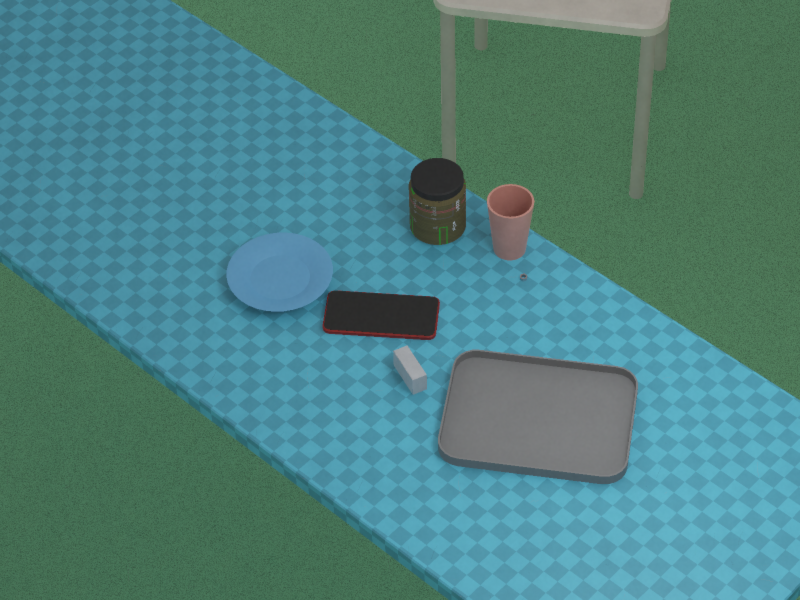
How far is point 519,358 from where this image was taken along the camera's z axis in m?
2.984

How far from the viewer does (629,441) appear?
2880 millimetres

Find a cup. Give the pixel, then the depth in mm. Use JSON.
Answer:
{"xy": [510, 219], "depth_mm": 3040}

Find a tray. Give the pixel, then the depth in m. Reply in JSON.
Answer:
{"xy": [538, 416], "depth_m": 2.928}

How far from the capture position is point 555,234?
14.347 ft

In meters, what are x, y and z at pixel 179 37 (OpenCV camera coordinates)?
(-0.342, -0.407, 3.441)

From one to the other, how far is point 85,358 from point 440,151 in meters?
0.863

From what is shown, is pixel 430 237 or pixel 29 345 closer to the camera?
pixel 430 237

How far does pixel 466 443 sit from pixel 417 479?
0.085 m

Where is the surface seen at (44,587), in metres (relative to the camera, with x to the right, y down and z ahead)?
(-0.616, 0.498, 3.850)

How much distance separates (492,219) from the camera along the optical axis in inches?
120.53

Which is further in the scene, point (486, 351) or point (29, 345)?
point (29, 345)

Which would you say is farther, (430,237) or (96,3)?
(96,3)

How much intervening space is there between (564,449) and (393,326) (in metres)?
0.307

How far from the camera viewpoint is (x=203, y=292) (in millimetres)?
3090

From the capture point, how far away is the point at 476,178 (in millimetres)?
4480

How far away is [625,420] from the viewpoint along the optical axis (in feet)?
9.580

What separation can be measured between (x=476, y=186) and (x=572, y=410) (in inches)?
62.16

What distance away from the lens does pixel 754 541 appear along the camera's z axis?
279.2 centimetres
